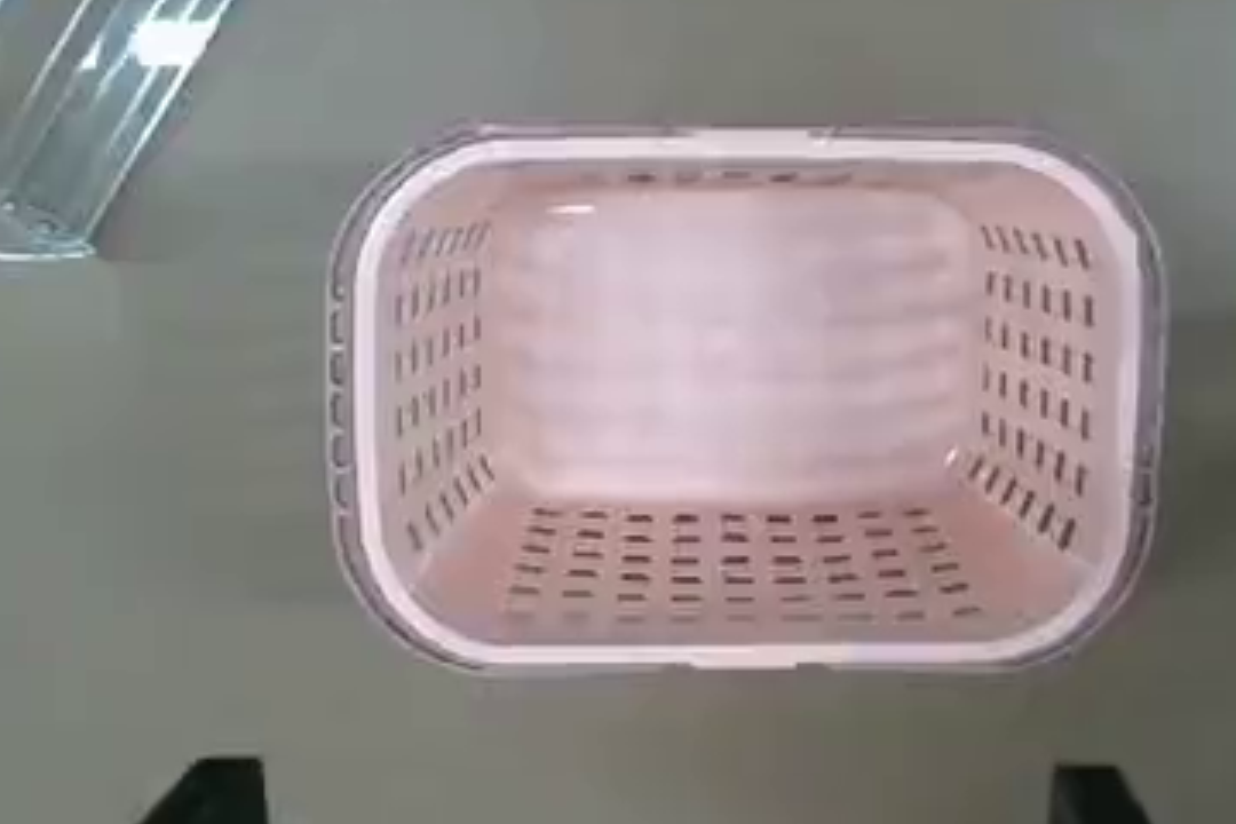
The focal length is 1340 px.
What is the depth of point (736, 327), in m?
0.648
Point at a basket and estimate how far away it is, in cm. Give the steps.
Position in the image: (750, 149)
Opposite edges: (331, 398), (1158, 398)
Size in pixels = 1158 − 331 = 827 px
Physical size ≈ 29.8 cm
Depth = focal length × physical size ÷ size in pixels = 1340 × 29.8 ÷ 827 = 48.3 cm
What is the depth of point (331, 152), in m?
0.633
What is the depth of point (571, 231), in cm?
63.6
